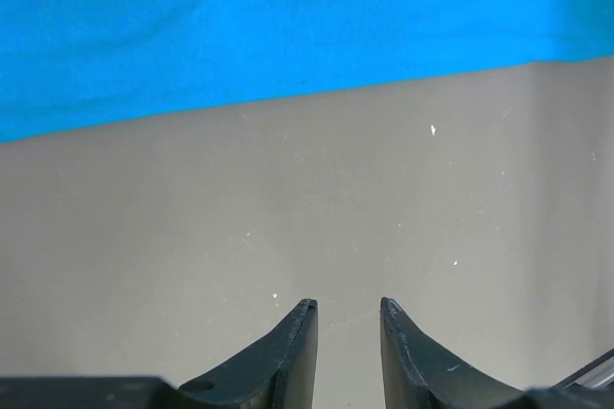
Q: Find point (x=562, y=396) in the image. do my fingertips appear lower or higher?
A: Higher
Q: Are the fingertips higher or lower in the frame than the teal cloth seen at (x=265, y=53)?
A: Lower
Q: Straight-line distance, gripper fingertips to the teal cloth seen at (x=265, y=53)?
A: About 15.2 cm
